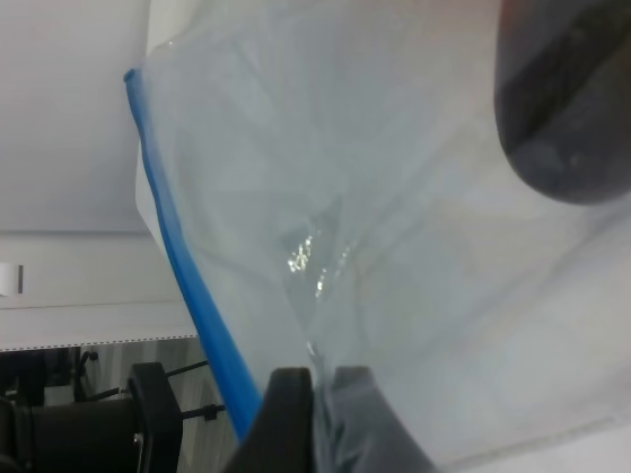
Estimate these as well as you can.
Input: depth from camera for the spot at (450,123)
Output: ~0.323 metres
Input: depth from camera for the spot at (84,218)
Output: ~0.922 metres
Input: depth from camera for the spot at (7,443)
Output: ~0.540 metres
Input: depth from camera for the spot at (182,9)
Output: ~0.690 metres
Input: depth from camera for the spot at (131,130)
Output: ~0.882 metres
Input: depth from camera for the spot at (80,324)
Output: ~1.586 metres
